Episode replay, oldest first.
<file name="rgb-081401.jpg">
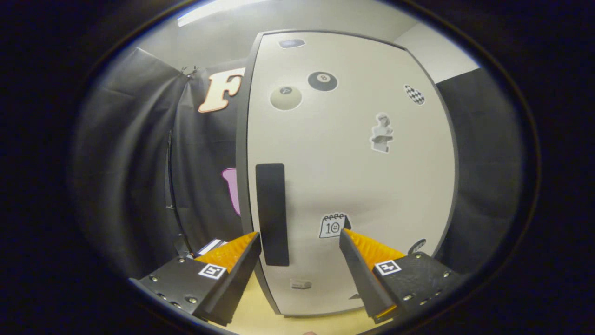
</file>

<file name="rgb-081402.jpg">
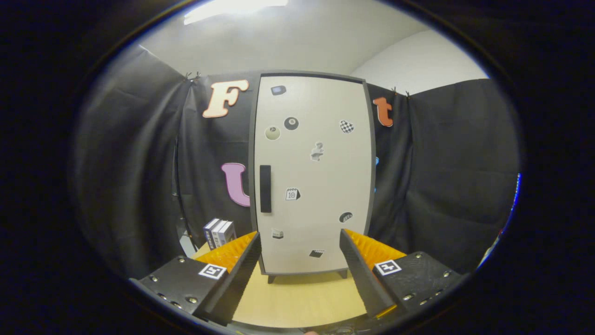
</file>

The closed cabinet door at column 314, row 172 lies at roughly 0.394 metres from the camera.
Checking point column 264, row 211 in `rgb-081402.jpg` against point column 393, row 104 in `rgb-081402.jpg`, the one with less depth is point column 264, row 211 in `rgb-081402.jpg`.
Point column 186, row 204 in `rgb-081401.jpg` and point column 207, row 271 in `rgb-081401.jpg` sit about 0.752 metres from each other.
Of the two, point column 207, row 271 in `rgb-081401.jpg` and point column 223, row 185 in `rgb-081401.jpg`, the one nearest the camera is point column 207, row 271 in `rgb-081401.jpg`.
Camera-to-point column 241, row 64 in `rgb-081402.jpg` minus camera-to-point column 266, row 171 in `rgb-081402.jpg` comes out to 1.364 metres.
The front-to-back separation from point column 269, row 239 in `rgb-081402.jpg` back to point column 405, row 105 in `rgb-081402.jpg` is 0.583 metres.
